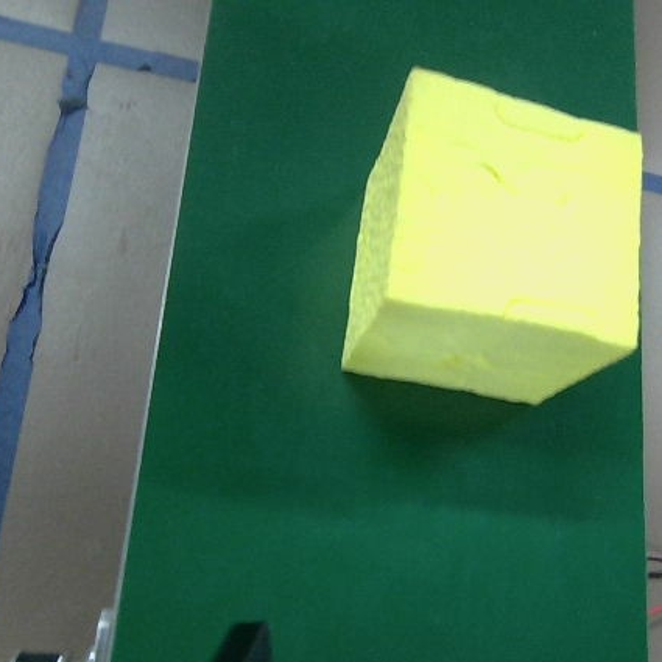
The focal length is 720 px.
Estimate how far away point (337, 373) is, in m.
0.21
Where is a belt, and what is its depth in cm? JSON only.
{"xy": [399, 547], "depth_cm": 20.4}
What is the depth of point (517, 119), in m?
0.17
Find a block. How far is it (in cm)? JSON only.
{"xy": [494, 237], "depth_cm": 16.5}
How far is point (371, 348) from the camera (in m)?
0.19
